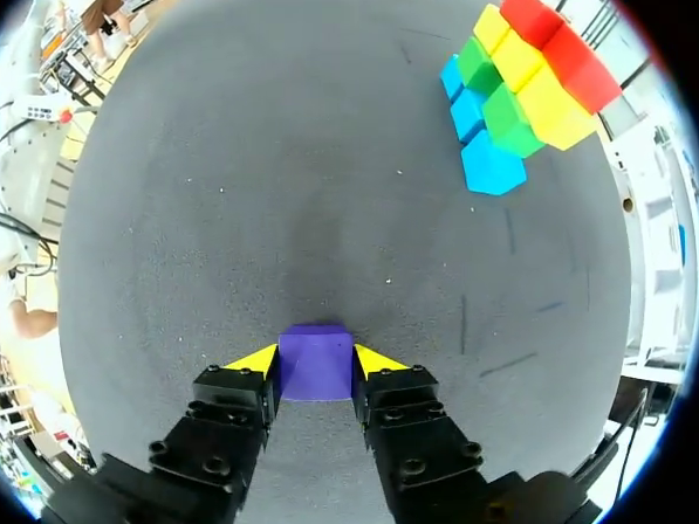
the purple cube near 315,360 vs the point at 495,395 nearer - the purple cube near 315,360
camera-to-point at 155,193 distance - 12.4 cm
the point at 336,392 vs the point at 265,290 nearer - the point at 336,392
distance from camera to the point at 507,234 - 14.0 cm
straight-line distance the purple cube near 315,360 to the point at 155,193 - 14.8 cm
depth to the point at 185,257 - 12.2 cm
